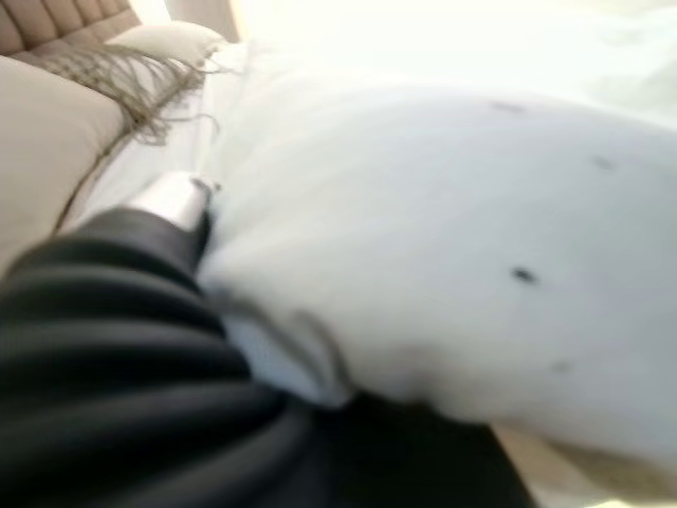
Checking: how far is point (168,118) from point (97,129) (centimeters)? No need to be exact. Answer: 18 cm
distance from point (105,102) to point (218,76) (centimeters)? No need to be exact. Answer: 41 cm
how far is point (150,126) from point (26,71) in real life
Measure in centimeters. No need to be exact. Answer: 27 cm
